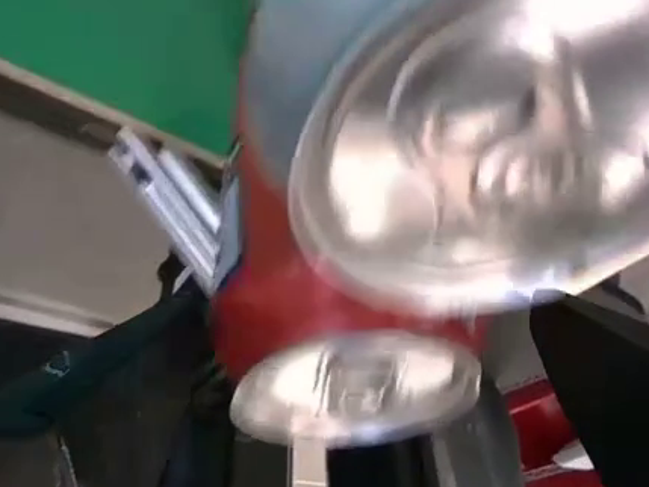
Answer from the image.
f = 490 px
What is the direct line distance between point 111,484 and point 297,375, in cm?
Around 3.9 cm.
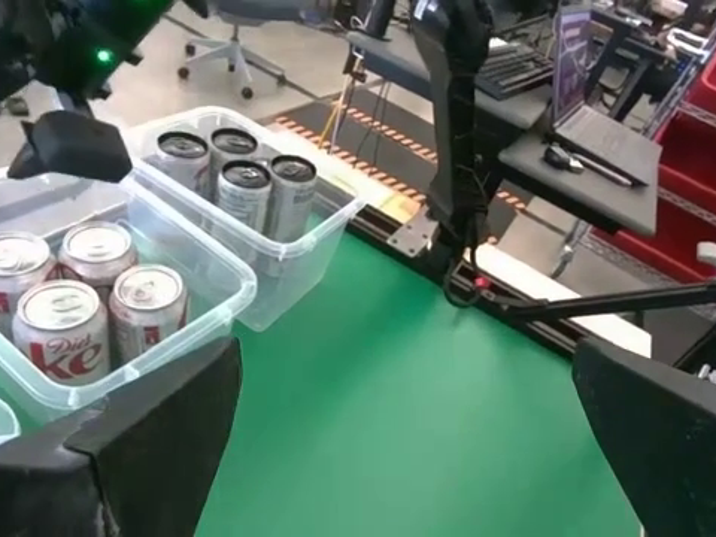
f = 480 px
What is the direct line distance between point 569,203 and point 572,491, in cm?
Around 68.7 cm.
